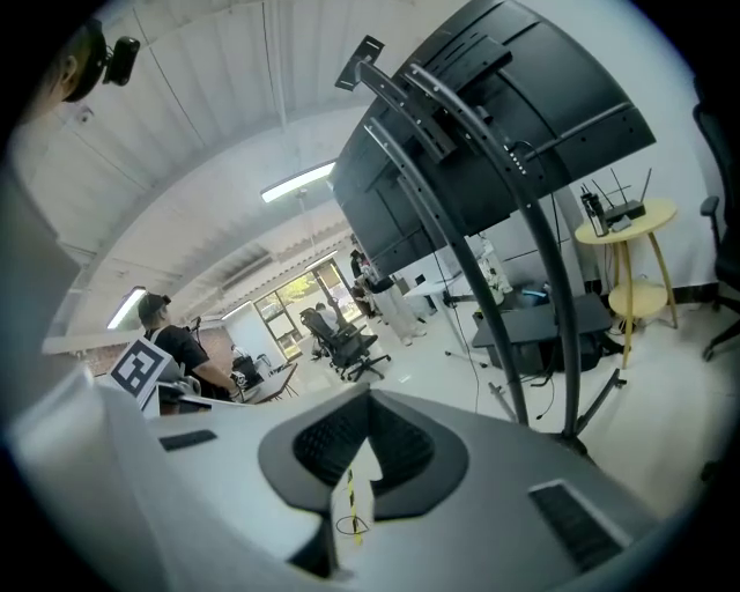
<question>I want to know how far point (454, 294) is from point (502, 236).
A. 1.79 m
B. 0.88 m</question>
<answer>A.</answer>
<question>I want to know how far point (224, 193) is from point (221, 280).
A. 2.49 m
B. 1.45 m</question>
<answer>A.</answer>
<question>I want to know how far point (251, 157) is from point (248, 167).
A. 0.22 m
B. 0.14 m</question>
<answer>B.</answer>
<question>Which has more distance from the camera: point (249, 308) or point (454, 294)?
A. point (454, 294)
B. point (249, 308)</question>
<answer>B.</answer>
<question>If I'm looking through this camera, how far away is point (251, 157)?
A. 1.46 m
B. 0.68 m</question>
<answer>A.</answer>
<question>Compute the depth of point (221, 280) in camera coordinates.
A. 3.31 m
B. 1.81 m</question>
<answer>A.</answer>
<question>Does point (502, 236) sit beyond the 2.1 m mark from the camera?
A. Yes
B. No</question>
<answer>B.</answer>
